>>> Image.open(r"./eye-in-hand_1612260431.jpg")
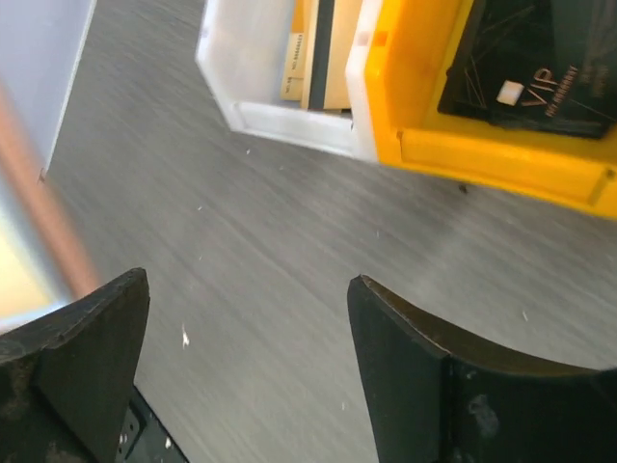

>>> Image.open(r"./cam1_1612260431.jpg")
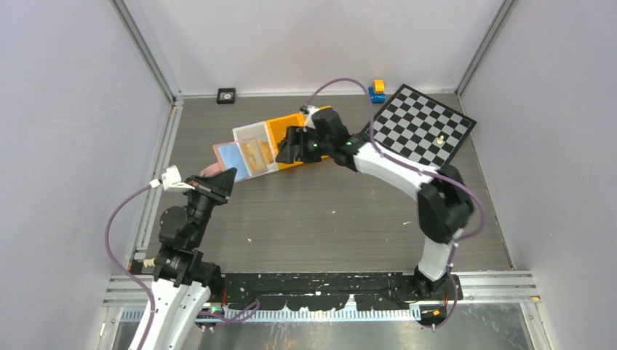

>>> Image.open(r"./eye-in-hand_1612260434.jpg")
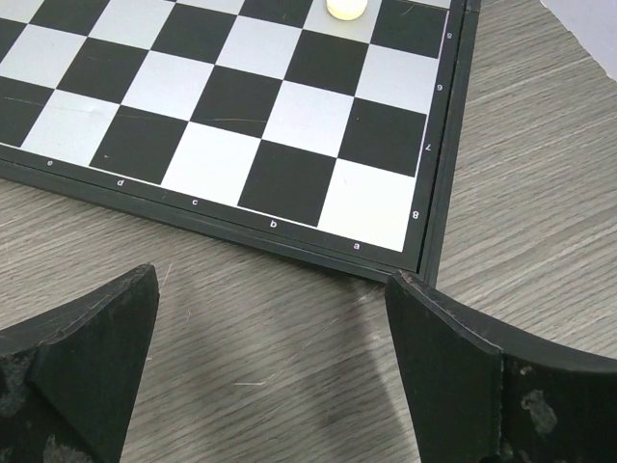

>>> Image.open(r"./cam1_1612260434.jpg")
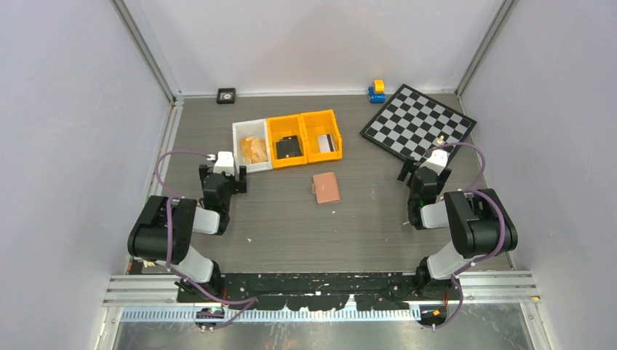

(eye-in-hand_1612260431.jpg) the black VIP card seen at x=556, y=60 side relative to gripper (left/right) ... right
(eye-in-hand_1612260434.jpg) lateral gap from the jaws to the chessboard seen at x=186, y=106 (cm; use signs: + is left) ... +4.2
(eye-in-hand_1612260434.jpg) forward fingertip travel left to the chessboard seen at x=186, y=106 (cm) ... 9.2
